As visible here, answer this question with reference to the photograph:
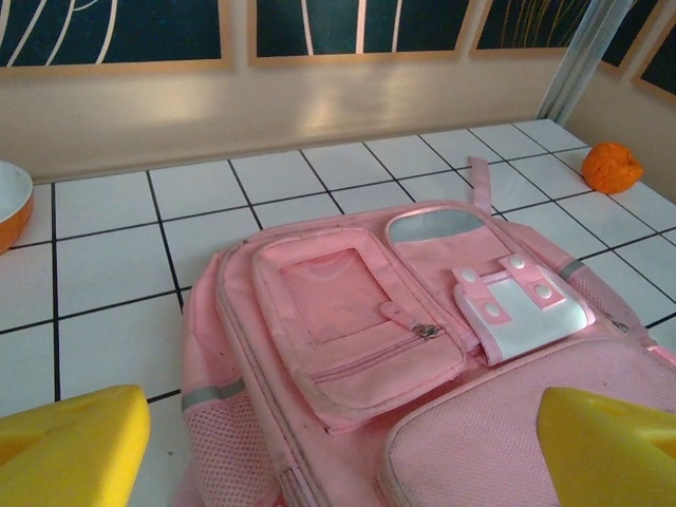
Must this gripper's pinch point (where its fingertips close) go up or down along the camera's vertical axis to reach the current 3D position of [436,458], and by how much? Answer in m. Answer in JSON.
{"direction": "down", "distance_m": 0.072}

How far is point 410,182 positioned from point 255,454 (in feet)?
1.36

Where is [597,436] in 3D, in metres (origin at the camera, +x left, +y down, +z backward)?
(-0.047, 0.033, -0.075)

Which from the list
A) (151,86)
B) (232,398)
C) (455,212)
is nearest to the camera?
(232,398)

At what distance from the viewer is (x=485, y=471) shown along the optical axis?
217 millimetres

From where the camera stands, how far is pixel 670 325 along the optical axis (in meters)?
0.44

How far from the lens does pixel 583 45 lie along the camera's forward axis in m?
0.71

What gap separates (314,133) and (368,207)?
17.0cm

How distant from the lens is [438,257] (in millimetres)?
356

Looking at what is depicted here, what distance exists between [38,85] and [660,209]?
0.81 meters

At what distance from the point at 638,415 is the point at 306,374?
0.636 feet

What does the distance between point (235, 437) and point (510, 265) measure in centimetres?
25.6

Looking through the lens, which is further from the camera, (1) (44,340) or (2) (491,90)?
(2) (491,90)

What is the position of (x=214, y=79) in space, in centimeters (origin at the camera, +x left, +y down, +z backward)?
(14.7, -21.3, -50.3)

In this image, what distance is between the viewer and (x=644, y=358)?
11.45 inches

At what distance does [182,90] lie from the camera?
49.4 cm

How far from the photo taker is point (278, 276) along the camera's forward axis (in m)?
0.31

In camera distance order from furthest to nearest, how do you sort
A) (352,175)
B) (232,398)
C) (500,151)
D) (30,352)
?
(500,151)
(352,175)
(30,352)
(232,398)

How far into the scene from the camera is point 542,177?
616 millimetres

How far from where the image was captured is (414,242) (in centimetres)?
36.5

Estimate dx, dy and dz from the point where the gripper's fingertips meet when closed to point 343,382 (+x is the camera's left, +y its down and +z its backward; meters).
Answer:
(-0.003, 0.041, -0.154)

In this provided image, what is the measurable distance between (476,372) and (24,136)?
1.681 ft

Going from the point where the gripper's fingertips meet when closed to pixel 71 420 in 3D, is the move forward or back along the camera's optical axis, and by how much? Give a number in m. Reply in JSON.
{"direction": "back", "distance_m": 0.020}

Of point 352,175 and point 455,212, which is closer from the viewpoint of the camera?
point 455,212

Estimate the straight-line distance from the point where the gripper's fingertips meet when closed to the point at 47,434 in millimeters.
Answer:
56

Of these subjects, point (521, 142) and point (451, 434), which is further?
point (521, 142)

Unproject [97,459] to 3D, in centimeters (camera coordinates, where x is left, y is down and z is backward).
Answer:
(4.4, 3.7, -7.6)
